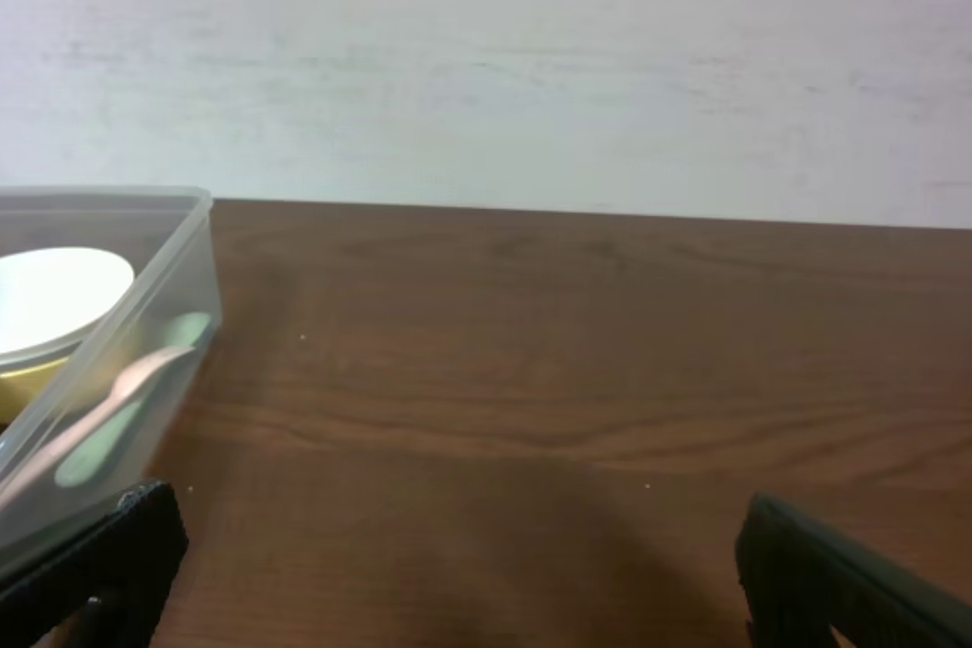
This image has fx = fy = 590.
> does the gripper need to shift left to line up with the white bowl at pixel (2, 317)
Yes
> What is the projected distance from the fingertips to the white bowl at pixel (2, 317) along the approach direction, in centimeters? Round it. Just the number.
25
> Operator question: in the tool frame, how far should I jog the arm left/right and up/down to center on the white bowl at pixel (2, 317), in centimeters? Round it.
28 to the left / 8 down
